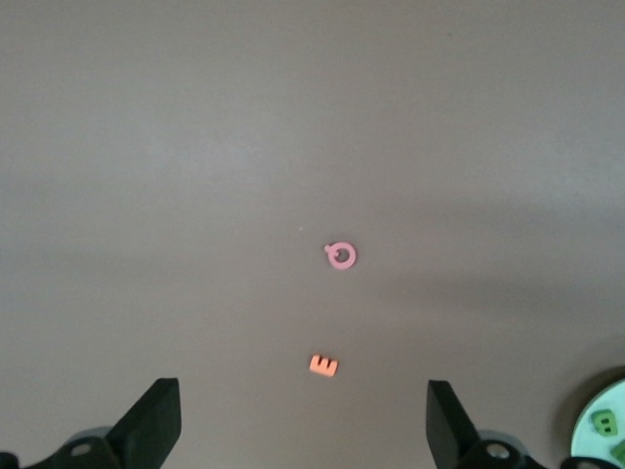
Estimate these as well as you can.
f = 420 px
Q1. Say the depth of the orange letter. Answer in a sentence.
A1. The orange letter appears at a camera distance of 0.522 m.

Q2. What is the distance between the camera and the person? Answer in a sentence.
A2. This photo doesn't show any person.

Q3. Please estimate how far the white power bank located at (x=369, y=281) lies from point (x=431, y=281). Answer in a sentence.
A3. There isn't a white power bank in this view.

